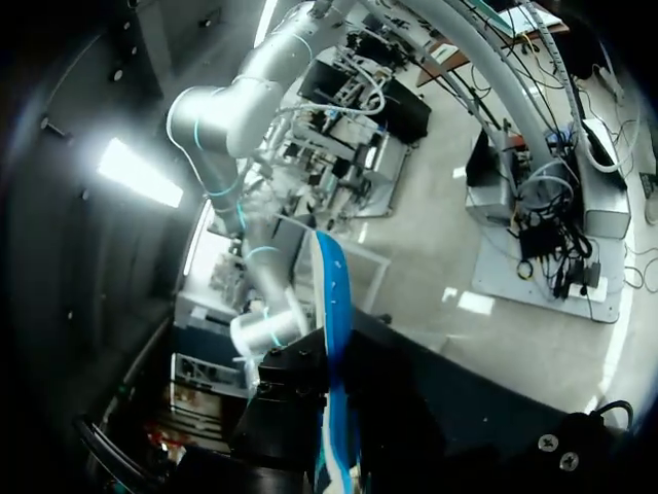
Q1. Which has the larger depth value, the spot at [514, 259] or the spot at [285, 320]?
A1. the spot at [514, 259]

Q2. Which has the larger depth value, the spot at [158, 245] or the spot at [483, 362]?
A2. the spot at [158, 245]

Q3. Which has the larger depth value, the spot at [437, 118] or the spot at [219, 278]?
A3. the spot at [219, 278]

